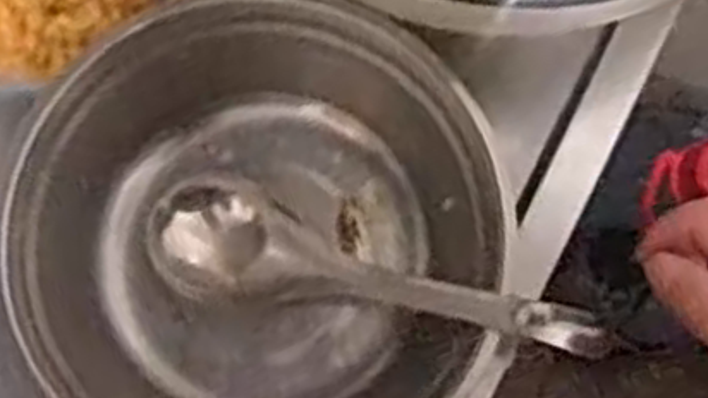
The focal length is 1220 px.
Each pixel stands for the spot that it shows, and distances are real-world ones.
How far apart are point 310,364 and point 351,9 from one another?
6.94 inches

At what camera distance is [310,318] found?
0.611 metres

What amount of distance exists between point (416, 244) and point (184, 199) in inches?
4.49

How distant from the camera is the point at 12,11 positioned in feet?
1.914

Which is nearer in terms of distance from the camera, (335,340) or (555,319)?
(555,319)

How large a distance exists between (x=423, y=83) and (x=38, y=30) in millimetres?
187

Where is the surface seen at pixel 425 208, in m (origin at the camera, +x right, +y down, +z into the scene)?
(0.035, 0.005, 0.598)

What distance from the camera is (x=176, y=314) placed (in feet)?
1.964

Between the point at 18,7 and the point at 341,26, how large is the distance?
6.13 inches

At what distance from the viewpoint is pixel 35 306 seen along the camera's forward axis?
21.74 inches

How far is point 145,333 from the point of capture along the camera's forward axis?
591mm

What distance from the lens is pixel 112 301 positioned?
23.23 inches

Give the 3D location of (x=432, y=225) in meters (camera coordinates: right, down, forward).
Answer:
(0.039, 0.013, 0.603)

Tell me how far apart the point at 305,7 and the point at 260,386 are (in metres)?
0.186

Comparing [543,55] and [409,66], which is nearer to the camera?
[409,66]

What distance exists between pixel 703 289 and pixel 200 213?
24.1 cm

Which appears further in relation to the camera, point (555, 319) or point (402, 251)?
point (402, 251)

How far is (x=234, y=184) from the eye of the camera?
1.942 feet

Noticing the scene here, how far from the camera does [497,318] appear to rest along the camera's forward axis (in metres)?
0.529

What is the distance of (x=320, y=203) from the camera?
0.608 metres

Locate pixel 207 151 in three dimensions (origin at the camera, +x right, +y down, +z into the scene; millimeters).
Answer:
(-74, -24, 617)
